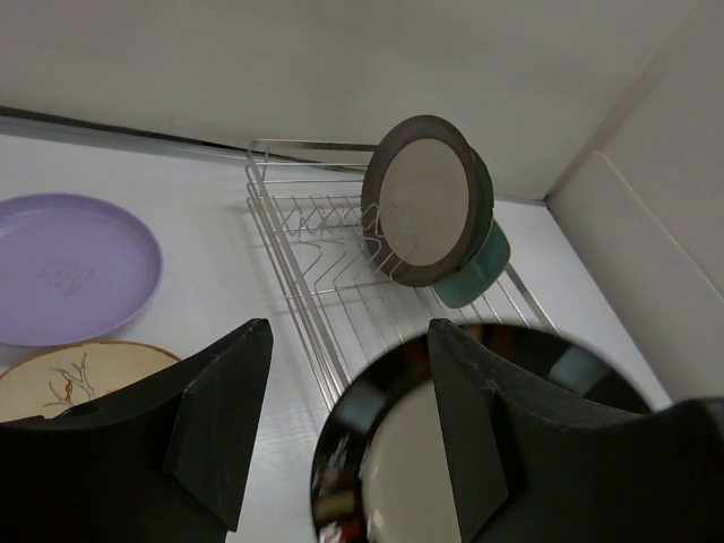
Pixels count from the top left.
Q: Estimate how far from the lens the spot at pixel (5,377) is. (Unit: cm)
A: 37.9 cm.
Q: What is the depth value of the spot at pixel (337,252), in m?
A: 0.648 m.
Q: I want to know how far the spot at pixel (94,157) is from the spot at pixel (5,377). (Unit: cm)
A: 32.5 cm.
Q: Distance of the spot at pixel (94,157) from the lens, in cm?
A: 58.5 cm.
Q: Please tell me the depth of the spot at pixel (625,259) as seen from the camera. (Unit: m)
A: 0.862 m.
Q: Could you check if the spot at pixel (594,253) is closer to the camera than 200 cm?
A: Yes.
